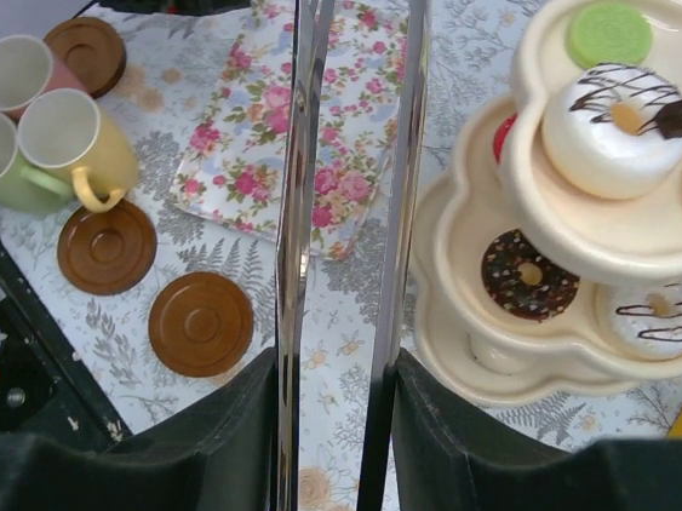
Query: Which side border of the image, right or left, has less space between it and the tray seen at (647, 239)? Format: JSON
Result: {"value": "right"}
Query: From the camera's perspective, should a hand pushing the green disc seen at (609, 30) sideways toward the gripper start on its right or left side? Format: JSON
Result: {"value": "right"}
